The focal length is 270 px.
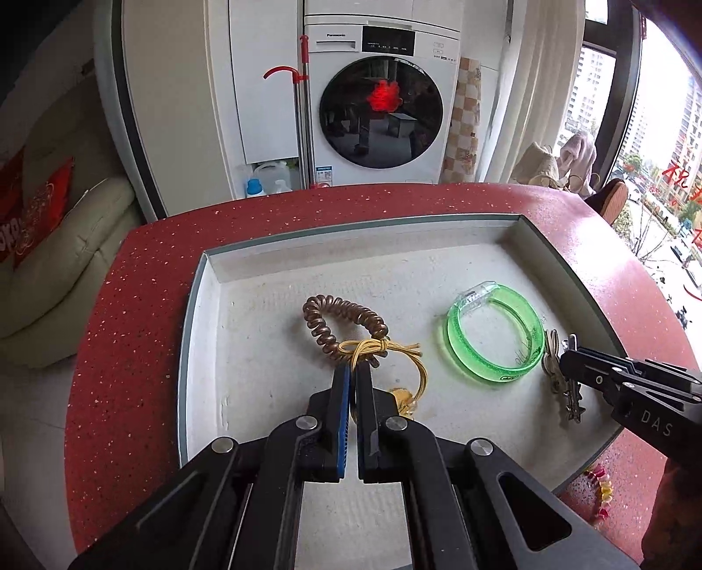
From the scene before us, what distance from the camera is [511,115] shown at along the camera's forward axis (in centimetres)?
78.6

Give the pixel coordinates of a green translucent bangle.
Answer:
(491, 333)

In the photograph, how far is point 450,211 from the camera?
0.286m

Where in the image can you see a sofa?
[66,245]

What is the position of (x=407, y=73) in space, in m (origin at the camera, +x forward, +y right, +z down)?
(0.738, 0.203, -0.855)

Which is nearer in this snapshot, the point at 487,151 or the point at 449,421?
the point at 449,421

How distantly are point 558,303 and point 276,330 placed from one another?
23.7 cm

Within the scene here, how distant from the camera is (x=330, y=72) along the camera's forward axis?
0.706 m

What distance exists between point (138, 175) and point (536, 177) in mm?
1233

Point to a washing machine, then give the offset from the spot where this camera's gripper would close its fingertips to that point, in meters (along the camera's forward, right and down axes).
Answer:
(377, 101), offset (0.698, 0.089, -0.791)

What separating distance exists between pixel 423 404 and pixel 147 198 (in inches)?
38.99

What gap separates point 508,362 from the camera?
0.529 ft

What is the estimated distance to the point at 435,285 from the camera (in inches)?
8.05

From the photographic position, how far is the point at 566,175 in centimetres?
57.5

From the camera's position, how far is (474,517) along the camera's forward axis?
0.044 meters

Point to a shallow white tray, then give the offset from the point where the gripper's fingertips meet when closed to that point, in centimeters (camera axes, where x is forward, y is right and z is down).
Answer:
[210,280], offset (5.3, -10.8, -4.9)

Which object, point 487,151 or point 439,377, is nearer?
point 439,377

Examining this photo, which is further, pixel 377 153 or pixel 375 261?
pixel 377 153

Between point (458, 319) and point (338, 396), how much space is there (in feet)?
0.352

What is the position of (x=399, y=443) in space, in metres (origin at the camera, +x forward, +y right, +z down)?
(0.072, 0.014, 0.043)

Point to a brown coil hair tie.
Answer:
[333,319]

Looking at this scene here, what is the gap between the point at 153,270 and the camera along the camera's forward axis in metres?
0.220
